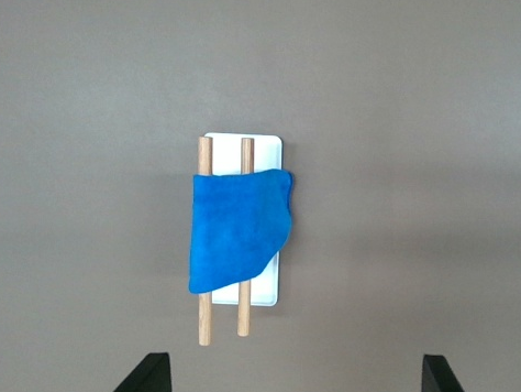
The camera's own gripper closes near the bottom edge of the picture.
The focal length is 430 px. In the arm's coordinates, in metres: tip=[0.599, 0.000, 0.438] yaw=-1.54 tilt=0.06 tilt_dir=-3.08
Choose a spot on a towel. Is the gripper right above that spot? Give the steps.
Towel: at (240, 209)
Where the gripper would land: (315, 218)
Gap right in the picture ≈ -0.082 m
Gap up in the picture ≈ 0.029 m
Picture right, in the arm's axes = (cos(yaw), sin(yaw)) = (cos(-1.54), sin(-1.54)) = (0.031, -1.000)
Picture up, in the arm's axes = (-sin(yaw), cos(yaw)) = (1.000, 0.031)
Move = gap right × picture right + gap up × picture up = -0.082 × (0.031, -1.000) + 0.029 × (1.000, 0.031) = (0.026, 0.083) m
Goal = tip + move = (0.599, 0.000) + (0.026, 0.083) = (0.625, 0.083) m
Distance to move = √(0.026² + 0.083²) = 0.087 m
Lined up (within 0.02 m)? 0.087 ≥ 0.02, so no
